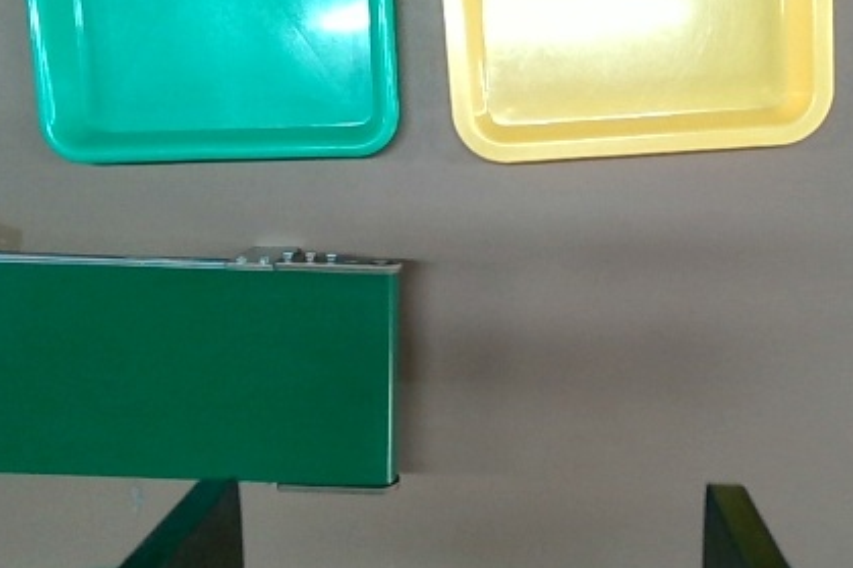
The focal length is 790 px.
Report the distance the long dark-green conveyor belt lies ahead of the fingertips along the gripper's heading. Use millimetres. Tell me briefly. That'd be 357 millimetres.
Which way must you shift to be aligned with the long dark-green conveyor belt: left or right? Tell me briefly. From what I can see, left.
